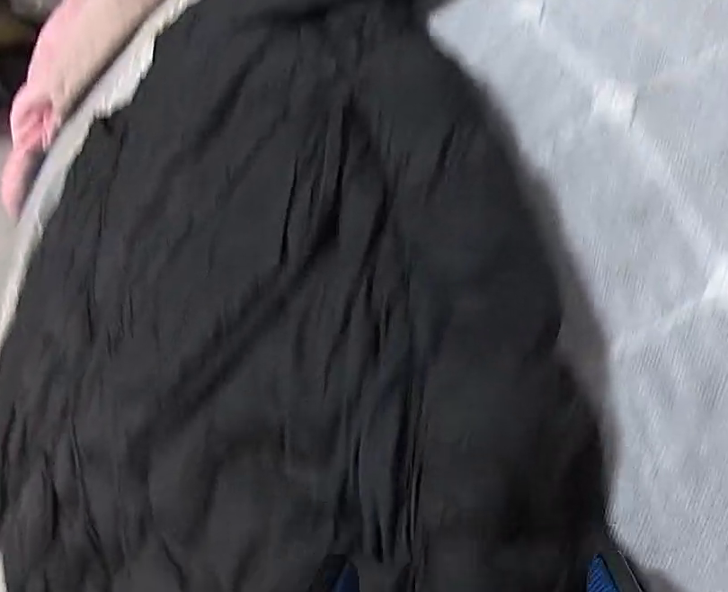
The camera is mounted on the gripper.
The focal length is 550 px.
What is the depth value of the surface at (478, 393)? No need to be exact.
5 inches

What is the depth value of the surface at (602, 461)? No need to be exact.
5 inches

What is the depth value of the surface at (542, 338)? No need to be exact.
6 inches

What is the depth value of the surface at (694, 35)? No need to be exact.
6 inches

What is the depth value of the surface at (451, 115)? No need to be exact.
7 inches

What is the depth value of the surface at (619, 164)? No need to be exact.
6 inches

